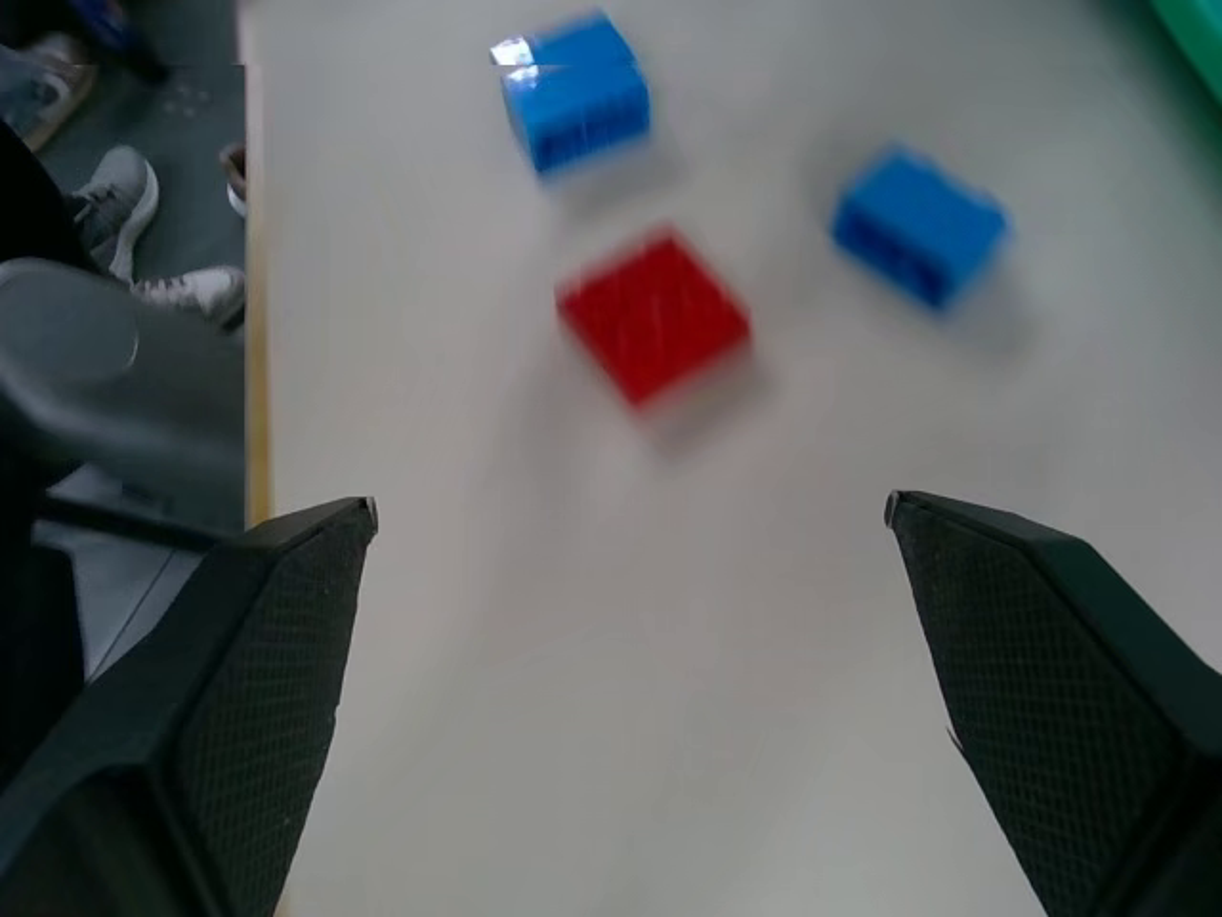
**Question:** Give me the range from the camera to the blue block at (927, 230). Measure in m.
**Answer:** 0.169 m

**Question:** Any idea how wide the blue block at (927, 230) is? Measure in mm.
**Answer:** 34 mm

